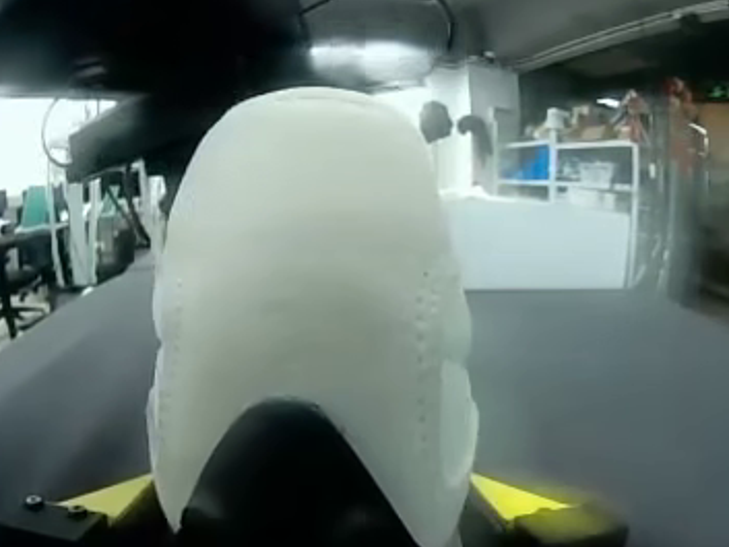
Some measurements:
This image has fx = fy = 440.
Camera-to-surface at (27, 232) range? Answer in inches.
Answer:
about 66.8 in
Are the camera and the surface at (244, 349) less than 2 in apart?
Answer:
no
Is the surface at (104, 131) out past 10 in from the camera?
Answer:
no
Which would the camera see as farther away: the surface at (589, 283) or the surface at (653, 195)?
Answer:
the surface at (653, 195)
Which is the more faraway one, the surface at (118, 277) or the surface at (271, 81)?
Answer:
the surface at (118, 277)
